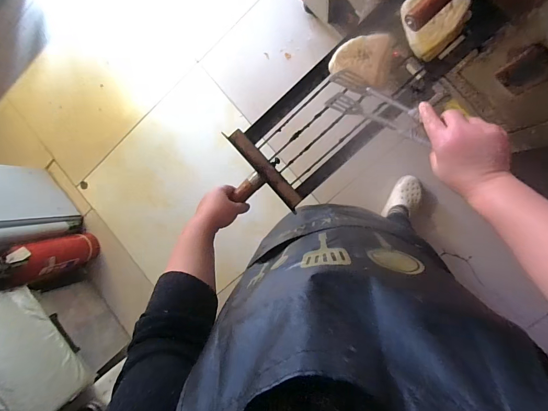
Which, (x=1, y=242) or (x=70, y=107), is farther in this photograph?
(x=70, y=107)

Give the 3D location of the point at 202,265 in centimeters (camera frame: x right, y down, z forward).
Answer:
(-11.0, 9.0, 48.3)

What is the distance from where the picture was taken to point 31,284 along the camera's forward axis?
121.8cm

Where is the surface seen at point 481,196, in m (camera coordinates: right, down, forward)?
(0.255, -0.011, 0.413)

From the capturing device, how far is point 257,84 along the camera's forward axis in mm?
1363

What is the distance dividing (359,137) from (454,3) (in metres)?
0.26

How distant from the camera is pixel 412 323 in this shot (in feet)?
0.77

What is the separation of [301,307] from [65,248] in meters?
1.44

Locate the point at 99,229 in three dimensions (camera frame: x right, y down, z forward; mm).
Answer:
(-852, 117, 1527)

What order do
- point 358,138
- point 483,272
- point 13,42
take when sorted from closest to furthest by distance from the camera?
point 358,138
point 483,272
point 13,42

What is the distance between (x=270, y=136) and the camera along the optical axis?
0.64 metres

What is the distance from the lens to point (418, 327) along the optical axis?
0.23 metres

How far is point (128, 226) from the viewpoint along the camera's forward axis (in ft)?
4.86

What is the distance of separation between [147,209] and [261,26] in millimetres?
953

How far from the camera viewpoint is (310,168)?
0.64 m

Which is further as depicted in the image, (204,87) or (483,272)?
(204,87)

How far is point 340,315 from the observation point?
0.762 ft

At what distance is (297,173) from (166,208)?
1.01 metres

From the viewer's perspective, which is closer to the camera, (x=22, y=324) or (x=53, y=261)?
(x=22, y=324)

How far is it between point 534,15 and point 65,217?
188.3cm

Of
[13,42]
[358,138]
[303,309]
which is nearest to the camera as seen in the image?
[303,309]

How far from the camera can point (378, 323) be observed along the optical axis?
233mm

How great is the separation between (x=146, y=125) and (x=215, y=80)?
1.329ft
